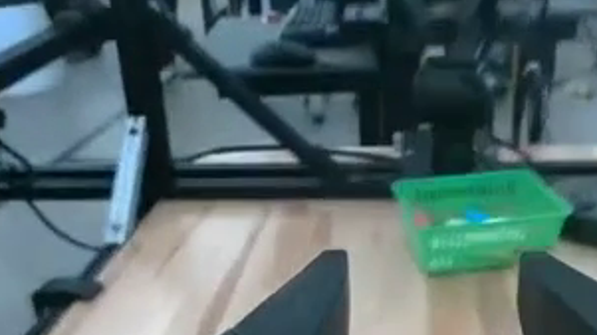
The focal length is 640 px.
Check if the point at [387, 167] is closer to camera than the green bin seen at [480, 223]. no
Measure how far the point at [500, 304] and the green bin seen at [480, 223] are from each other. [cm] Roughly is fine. 7 cm
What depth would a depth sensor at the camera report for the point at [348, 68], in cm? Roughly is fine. 114 cm
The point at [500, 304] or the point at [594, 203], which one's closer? the point at [500, 304]
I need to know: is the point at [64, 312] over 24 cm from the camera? yes
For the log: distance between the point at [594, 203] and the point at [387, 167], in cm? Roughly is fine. 25 cm
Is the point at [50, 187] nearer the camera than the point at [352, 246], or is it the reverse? the point at [352, 246]
